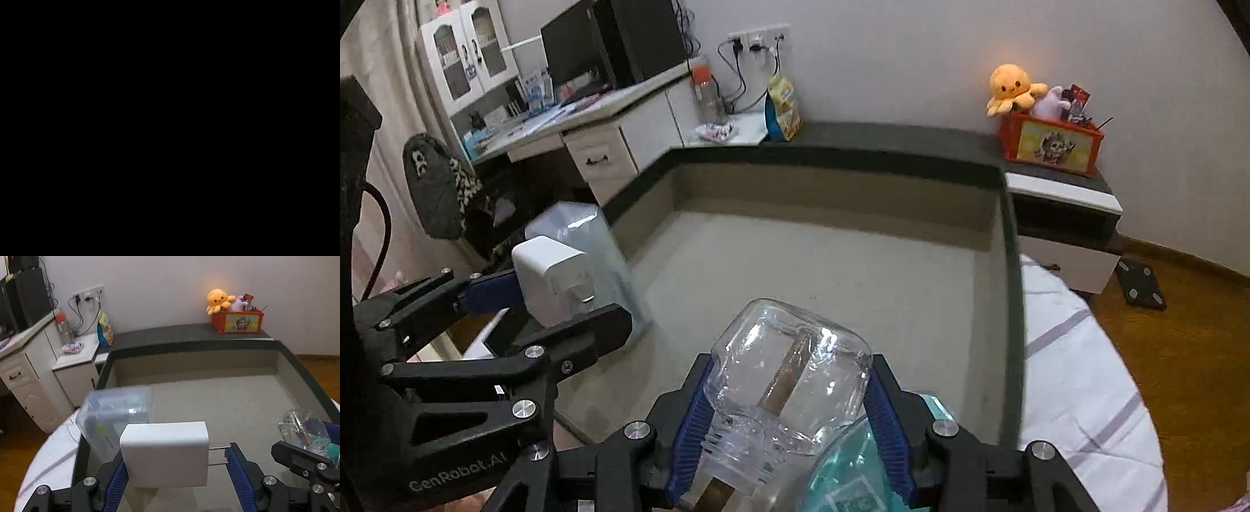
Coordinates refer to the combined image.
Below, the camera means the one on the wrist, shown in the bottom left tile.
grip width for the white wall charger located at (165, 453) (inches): 2
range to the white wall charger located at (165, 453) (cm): 9
